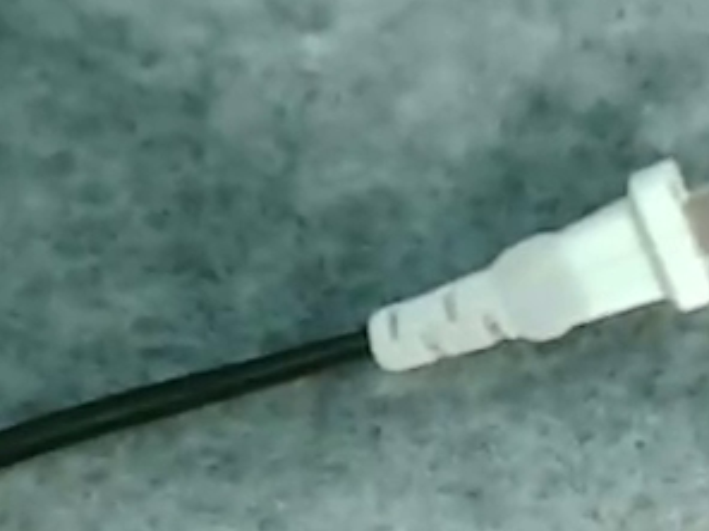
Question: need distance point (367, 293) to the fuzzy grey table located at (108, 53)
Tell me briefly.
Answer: About 0.037 metres, straight-line.

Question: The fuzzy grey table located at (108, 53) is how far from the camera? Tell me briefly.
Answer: Looks like 0.127 metres.

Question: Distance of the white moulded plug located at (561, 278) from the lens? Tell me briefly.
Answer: The depth is 0.107 metres.

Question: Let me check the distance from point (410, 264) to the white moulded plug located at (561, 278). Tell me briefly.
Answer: About 0.024 metres, straight-line.

